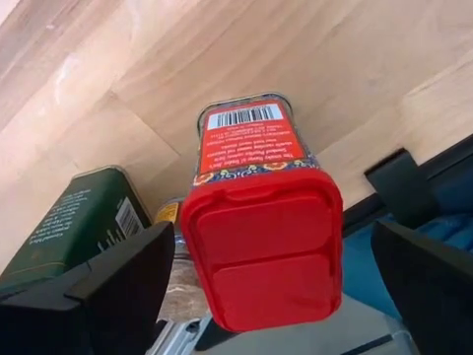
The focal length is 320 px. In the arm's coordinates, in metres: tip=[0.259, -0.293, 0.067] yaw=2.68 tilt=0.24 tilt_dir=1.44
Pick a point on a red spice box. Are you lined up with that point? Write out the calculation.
Red spice box: at (261, 208)
Where the gripper would land: (268, 236)
Gap right in the picture ≈ -0.004 m
Gap up in the picture ≈ 0.019 m
Picture right, in the arm's axes = (cos(yaw), sin(yaw)) = (cos(2.68), sin(2.68)) = (-0.895, 0.445)
Picture up, in the arm's axes = (-sin(yaw), cos(yaw)) = (-0.445, -0.895)
Move = gap right · picture right + gap up · picture up = -0.004 · (-0.895, 0.445) + 0.019 · (-0.445, -0.895) = (-0.005, -0.019) m
Goal = tip + move = (0.259, -0.293) + (-0.005, -0.019) = (0.254, -0.312) m
Distance to move = √((-0.005)² + (-0.019)²) = 0.01965 m
Lined up (within 0.02 m)? 0.01965 < 0.02, so yes
